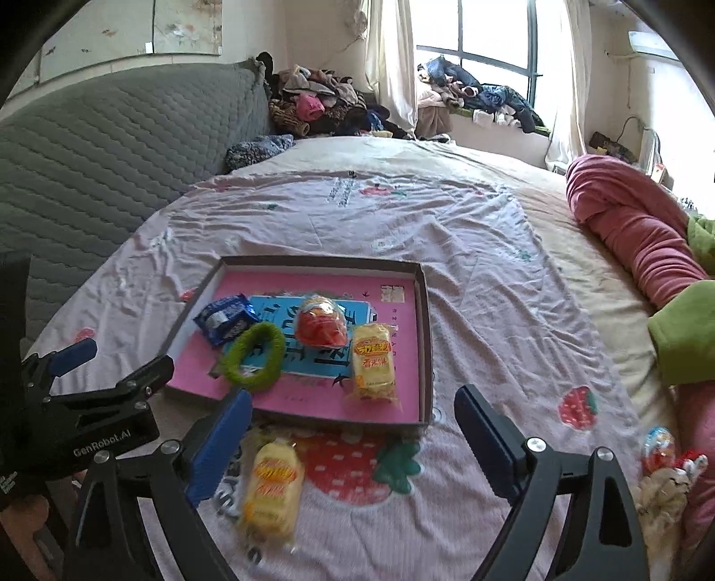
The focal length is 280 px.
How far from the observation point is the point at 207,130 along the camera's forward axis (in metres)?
0.827

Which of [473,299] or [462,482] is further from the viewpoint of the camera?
[473,299]

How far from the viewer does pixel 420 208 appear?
1.781 ft

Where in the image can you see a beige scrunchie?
(662, 496)

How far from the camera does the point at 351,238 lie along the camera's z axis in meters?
0.450

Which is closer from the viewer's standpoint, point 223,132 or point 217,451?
point 217,451

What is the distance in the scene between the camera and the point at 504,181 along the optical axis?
801 mm

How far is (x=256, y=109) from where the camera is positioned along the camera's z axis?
1.122 m

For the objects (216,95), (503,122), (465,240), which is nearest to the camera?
(465,240)

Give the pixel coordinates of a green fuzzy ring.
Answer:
[255,358]

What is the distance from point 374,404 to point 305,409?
0.220 feet

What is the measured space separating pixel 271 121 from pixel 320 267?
4.858 feet

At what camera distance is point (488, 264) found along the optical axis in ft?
1.333

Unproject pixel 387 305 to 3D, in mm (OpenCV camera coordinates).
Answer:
(42, -10, 349)

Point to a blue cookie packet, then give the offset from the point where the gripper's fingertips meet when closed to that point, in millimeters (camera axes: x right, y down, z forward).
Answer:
[226, 318], offset (-156, -29, 176)

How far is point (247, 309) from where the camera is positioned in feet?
1.078

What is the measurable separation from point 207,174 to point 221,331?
92.8 cm

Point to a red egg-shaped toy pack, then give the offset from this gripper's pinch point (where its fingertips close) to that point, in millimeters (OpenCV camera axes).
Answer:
(323, 325), offset (-32, -24, 137)

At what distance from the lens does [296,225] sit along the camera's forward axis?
49.0 cm

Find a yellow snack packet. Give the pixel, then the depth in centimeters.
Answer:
(373,364), 25.6 centimeters

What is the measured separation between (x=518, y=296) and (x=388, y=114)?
6.539ft

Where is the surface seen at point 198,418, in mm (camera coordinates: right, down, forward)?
(-167, 113, 243)

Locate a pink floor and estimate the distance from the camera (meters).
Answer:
[402, 286], 0.371 meters
